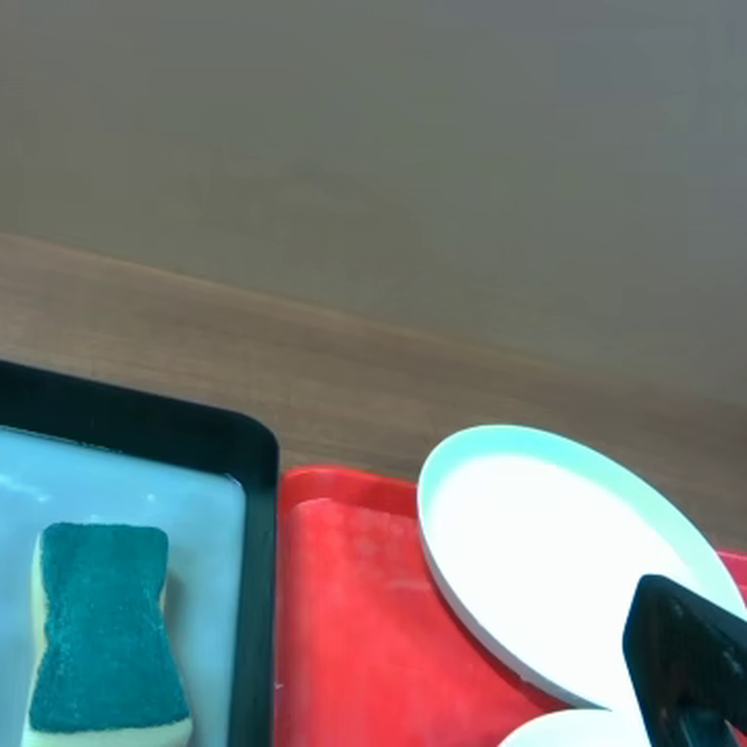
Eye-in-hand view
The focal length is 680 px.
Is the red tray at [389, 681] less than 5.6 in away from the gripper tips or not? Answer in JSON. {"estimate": false}
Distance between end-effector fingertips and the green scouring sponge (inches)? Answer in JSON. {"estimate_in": 6.5}
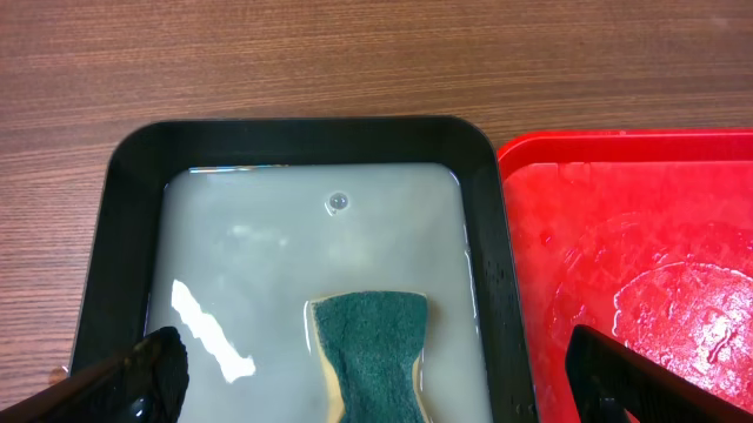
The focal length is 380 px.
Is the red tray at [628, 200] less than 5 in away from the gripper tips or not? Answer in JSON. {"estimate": false}
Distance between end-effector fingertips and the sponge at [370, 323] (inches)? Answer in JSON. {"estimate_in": 3.7}
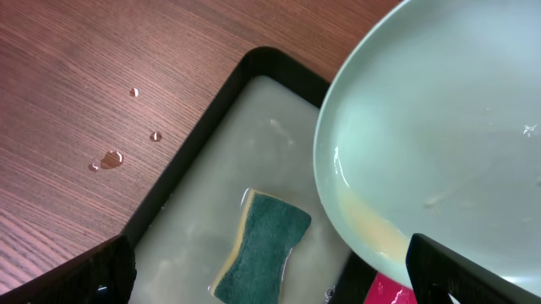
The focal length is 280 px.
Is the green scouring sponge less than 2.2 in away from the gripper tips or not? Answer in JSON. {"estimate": false}
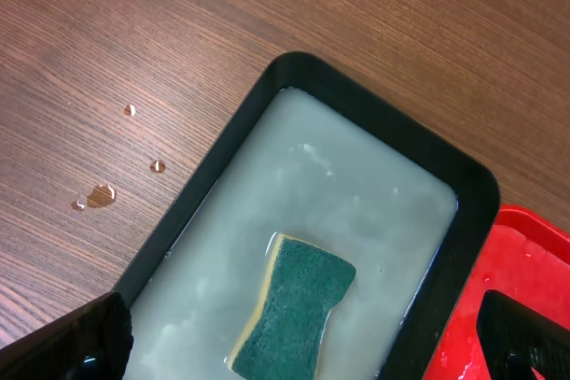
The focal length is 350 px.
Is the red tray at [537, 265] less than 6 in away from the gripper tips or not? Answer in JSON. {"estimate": false}
